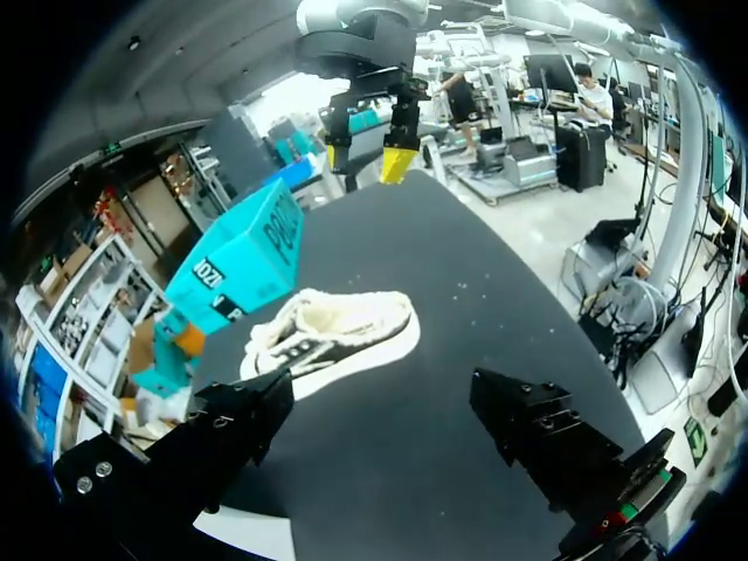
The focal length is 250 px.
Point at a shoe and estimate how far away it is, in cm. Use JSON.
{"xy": [323, 336], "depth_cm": 23.9}
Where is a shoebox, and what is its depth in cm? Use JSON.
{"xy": [240, 268], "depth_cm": 41.3}
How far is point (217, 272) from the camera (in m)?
0.404
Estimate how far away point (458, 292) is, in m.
0.330
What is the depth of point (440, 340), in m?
0.289
